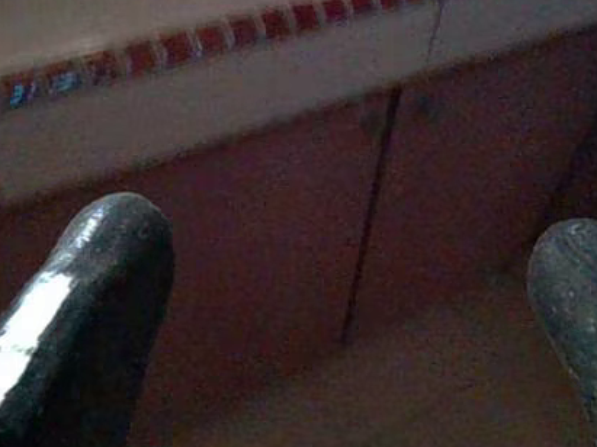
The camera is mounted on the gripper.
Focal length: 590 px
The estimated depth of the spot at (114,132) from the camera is 31.1 centimetres.
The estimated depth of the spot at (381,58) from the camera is 38.6 centimetres.
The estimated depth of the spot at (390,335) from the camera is 95.3 centimetres.
